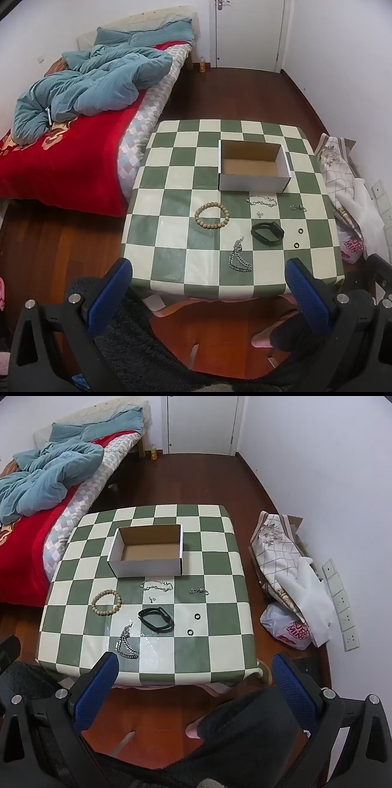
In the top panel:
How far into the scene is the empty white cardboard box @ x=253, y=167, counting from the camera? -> ~520 mm.
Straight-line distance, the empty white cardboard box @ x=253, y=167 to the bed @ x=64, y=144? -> ~715 mm.
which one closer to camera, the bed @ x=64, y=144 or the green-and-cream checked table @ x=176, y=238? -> The green-and-cream checked table.
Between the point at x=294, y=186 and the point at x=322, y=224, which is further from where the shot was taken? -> The point at x=294, y=186.
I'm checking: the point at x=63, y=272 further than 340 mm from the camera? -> Yes.
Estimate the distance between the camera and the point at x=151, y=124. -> ~707 mm.
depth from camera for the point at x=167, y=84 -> ~901 mm.
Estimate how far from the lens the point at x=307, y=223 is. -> ~417 mm.
